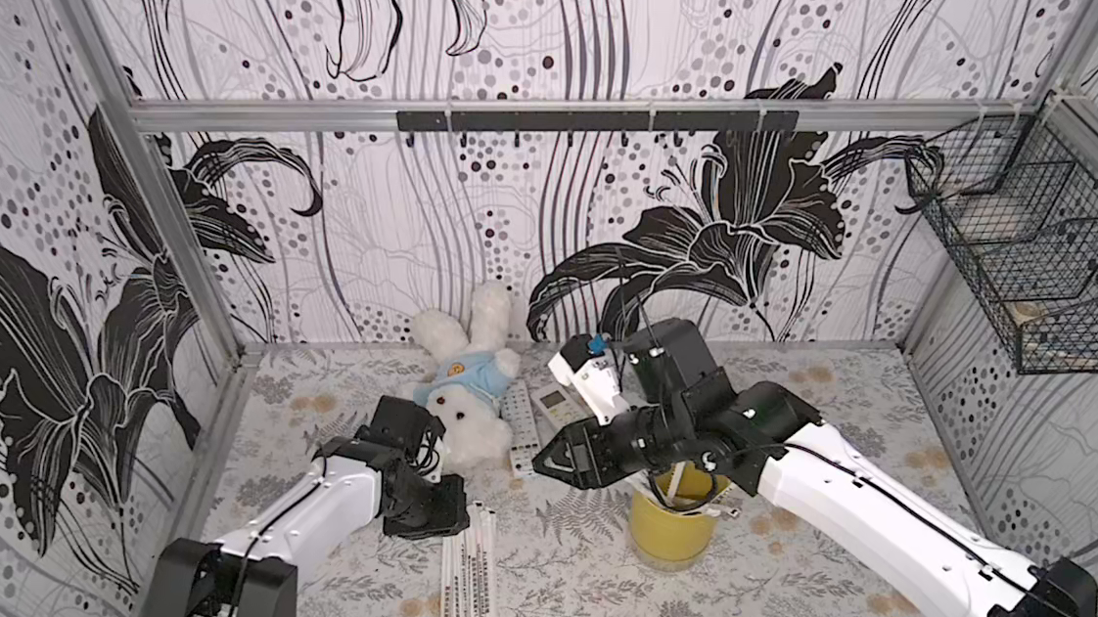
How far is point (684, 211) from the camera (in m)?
1.082
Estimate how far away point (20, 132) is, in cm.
76.4
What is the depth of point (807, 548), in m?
0.990
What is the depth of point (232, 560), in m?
0.501
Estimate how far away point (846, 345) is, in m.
1.269
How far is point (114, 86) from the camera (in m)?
0.889
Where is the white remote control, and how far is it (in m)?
(517, 407), 1.131 m
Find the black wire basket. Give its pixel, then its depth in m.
(1059, 242), 0.910 m
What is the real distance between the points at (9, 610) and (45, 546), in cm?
7.8
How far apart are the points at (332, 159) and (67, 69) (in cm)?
31.6
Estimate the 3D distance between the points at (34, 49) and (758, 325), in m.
1.081
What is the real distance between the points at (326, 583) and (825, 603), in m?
0.666
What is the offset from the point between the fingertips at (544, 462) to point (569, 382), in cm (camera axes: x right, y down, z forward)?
2.3, -8.3, -6.0
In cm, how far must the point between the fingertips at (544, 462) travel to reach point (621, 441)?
12.4
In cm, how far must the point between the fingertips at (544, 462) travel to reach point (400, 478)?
15.4
